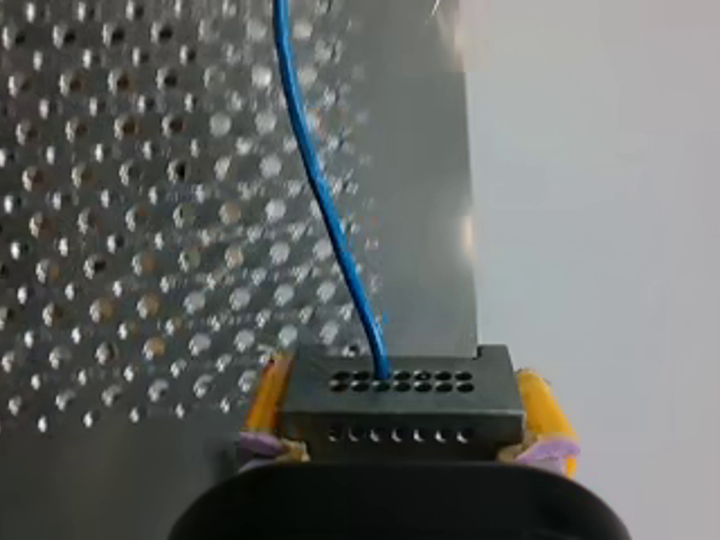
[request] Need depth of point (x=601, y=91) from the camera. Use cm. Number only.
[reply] 32.7
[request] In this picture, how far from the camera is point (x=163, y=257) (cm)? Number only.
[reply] 30.8
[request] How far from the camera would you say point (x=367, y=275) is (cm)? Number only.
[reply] 31.9
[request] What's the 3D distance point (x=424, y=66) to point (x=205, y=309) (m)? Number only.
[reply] 0.149
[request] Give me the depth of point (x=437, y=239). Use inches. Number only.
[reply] 12.6
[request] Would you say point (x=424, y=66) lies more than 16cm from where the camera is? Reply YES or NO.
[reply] YES.
